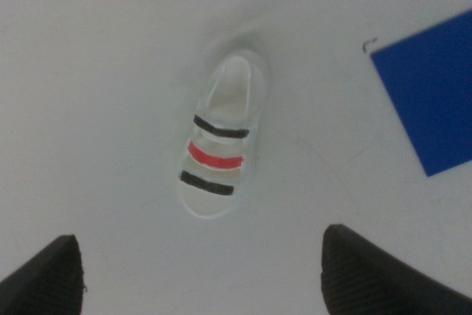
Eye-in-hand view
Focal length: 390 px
To get my fingers lined up with the shoe, which way and how far do I move sideways? (Unit: cm) Measured left/right from the fingertips, the shoe sits 1.6 cm right.
What is the distance between the camera and the shoe? (Unit: cm) The picture puts the shoe at a depth of 26.3 cm.
